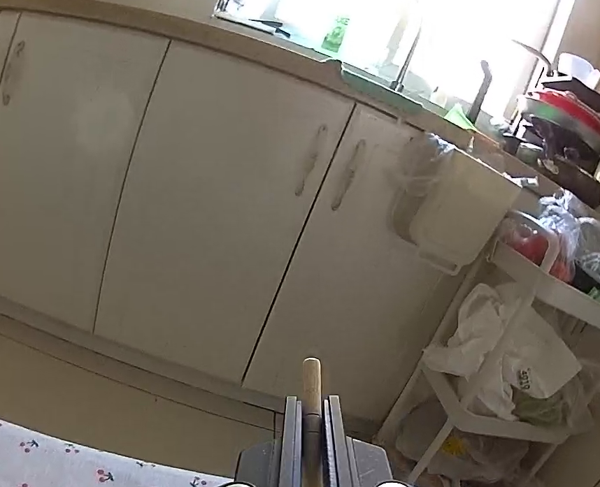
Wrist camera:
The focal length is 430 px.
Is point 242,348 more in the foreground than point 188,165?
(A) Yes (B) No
(B) No
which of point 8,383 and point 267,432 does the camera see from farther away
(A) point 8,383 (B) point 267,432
(B) point 267,432
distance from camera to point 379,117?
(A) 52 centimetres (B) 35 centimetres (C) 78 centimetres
(C) 78 centimetres
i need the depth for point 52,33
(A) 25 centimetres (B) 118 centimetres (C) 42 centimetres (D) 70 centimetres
(D) 70 centimetres
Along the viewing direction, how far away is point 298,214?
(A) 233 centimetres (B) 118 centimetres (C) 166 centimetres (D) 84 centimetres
(D) 84 centimetres
